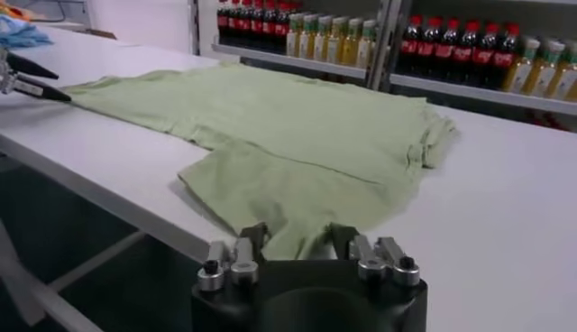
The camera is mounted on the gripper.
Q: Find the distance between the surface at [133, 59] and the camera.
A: 0.761 metres
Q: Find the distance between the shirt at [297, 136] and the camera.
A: 0.414 metres
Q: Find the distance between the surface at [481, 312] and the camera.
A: 0.197 metres
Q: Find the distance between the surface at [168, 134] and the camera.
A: 0.392 metres
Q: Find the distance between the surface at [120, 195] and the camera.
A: 0.272 metres
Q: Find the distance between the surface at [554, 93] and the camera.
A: 1.109 metres
